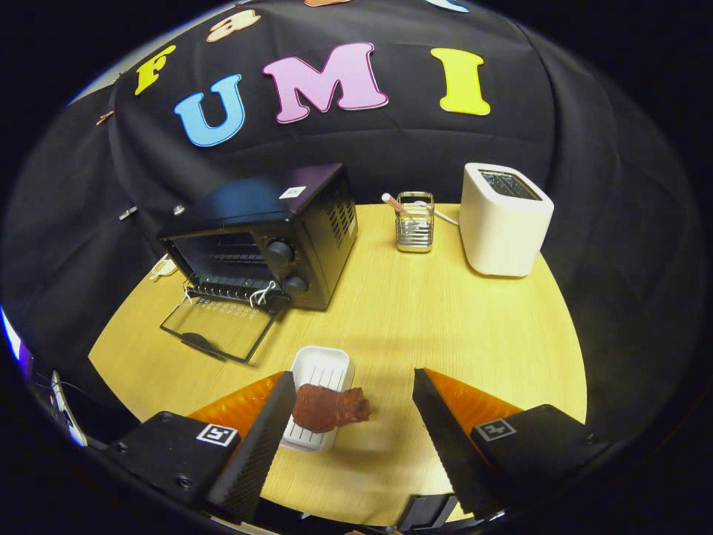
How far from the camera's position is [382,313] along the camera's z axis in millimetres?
371

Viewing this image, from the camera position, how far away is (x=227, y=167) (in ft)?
2.452

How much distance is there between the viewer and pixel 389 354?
0.313 m

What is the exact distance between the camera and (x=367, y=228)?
1.845 ft

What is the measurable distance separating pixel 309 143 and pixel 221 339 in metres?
0.680

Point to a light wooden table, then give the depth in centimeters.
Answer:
(432, 319), 34.6 centimeters

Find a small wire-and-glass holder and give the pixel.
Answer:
(414, 224)

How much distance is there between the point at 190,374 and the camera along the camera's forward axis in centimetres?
32.2

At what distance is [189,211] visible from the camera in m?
0.403

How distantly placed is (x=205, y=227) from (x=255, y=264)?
6.96 inches

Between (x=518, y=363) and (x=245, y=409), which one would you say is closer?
(x=245, y=409)

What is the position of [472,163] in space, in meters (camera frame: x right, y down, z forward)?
(0.240, -0.248, 0.420)

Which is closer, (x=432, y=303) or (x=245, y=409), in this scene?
(x=245, y=409)

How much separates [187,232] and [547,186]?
1.070 m

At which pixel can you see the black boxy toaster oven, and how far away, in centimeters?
(269, 237), 29.3 centimeters

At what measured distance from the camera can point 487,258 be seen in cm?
36.5

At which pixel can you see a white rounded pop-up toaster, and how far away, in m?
(506, 219), 0.300 m

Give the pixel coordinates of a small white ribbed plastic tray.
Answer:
(320, 371)

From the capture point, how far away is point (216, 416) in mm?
75

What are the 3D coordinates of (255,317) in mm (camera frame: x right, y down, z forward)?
(-179, 101, 400)

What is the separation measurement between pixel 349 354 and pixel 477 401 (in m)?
0.254
